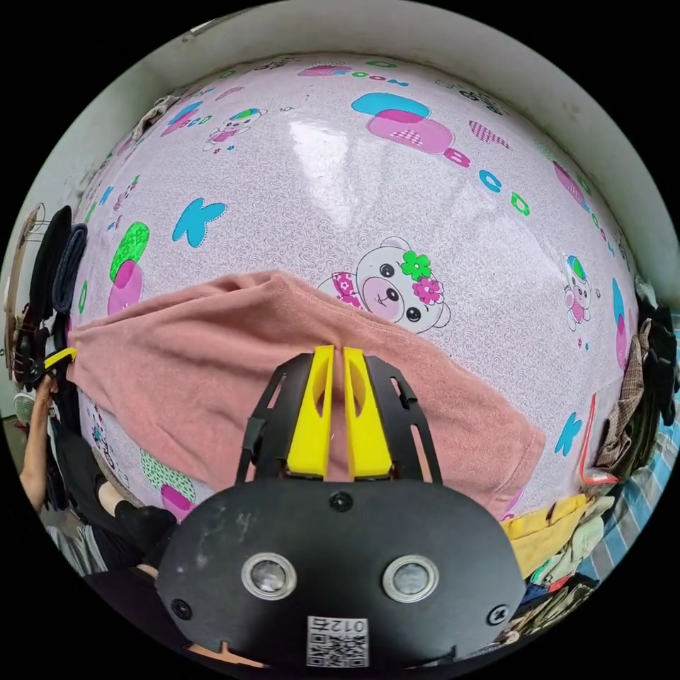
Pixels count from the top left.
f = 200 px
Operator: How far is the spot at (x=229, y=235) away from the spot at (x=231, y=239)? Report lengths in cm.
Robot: 0.8
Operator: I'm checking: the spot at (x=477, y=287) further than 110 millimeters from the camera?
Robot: yes
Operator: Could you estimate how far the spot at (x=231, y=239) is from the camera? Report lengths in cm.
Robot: 22.0
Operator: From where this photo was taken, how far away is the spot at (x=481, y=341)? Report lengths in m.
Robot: 0.206
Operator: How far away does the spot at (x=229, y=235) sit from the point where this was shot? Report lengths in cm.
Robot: 22.0
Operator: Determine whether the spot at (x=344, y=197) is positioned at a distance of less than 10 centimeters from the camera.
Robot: no
